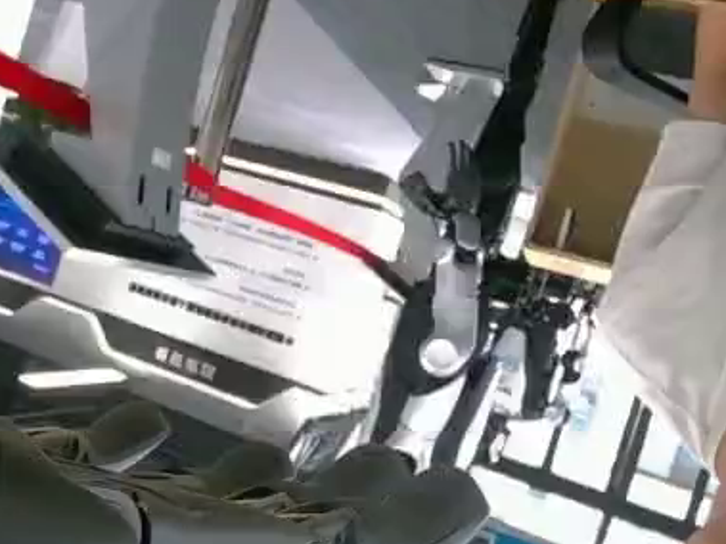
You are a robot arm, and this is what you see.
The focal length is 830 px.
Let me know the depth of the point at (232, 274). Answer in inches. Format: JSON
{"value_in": 304.6}
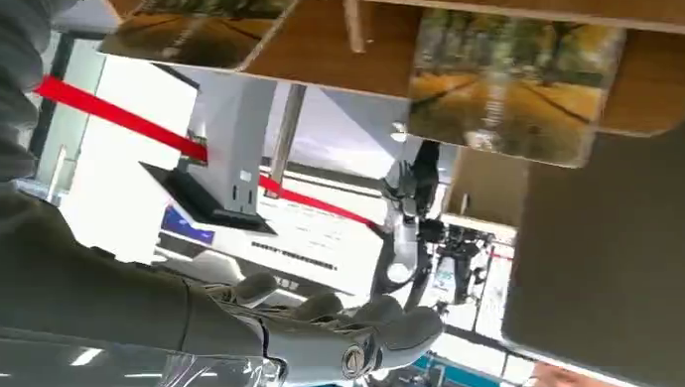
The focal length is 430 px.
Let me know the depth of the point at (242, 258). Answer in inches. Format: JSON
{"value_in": 324.8}
